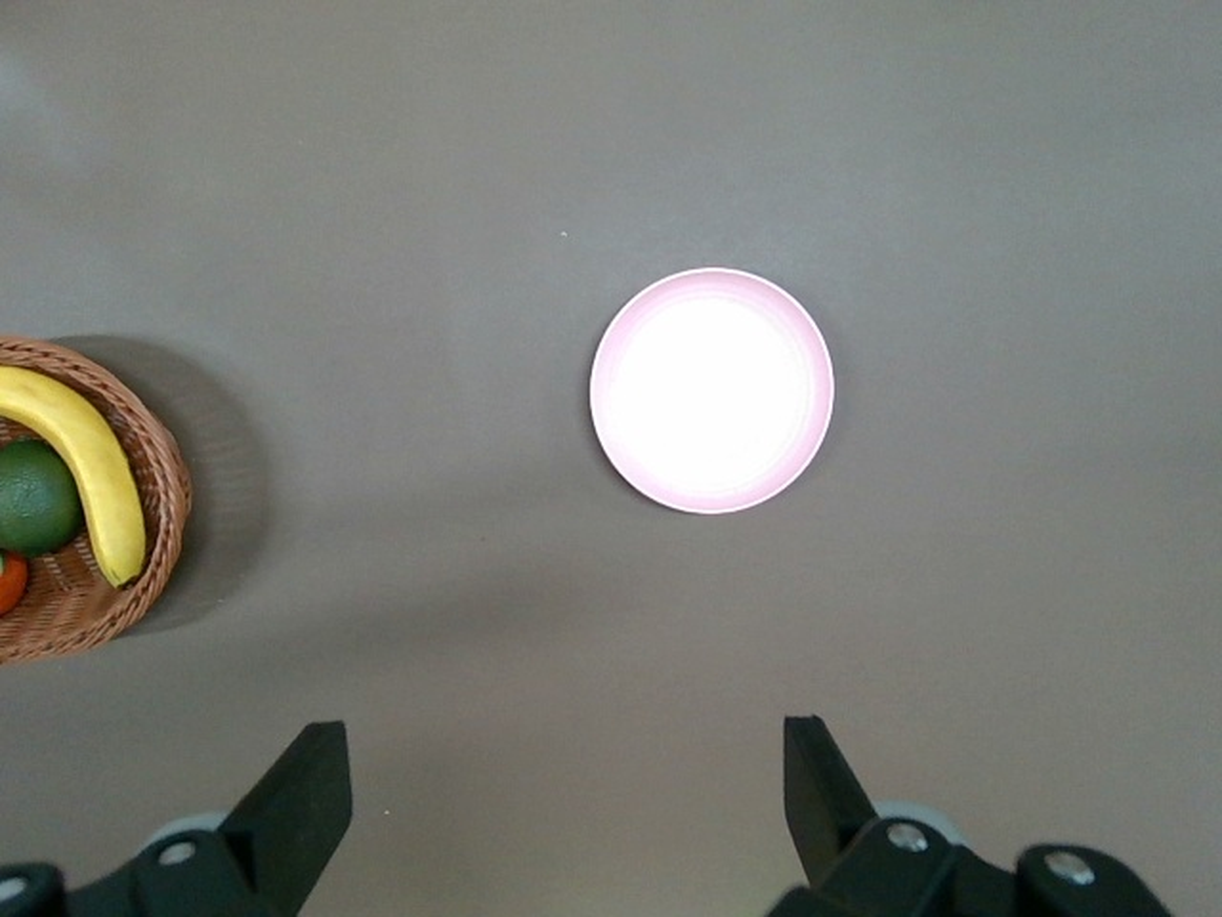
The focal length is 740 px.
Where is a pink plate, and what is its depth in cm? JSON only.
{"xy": [713, 392], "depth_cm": 61.5}
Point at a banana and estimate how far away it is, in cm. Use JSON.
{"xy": [86, 469], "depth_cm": 55.2}
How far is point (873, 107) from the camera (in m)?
0.595
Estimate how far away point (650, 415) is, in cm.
61.4
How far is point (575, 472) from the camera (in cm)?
62.5
